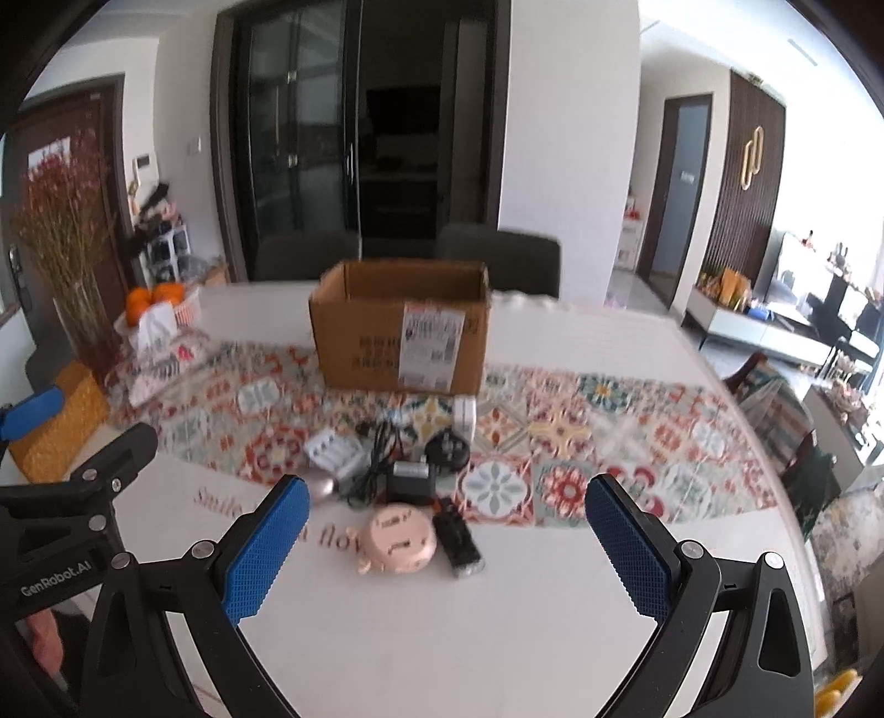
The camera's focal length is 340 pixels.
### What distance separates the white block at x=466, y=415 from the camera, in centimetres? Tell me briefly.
The white block at x=466, y=415 has a depth from the camera of 41.1 centimetres.

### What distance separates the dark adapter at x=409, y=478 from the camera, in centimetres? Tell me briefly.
The dark adapter at x=409, y=478 has a depth from the camera of 35.2 centimetres.

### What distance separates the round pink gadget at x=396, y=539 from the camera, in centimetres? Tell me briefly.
The round pink gadget at x=396, y=539 has a depth from the camera of 28.9 centimetres.

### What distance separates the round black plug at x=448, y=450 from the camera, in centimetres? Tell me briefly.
The round black plug at x=448, y=450 has a depth from the camera of 38.9 centimetres.

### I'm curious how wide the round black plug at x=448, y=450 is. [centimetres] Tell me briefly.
Width-wise, the round black plug at x=448, y=450 comes in at 5.4 centimetres.

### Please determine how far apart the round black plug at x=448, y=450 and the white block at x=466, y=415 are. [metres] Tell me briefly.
Straight-line distance, the round black plug at x=448, y=450 to the white block at x=466, y=415: 0.050 metres.

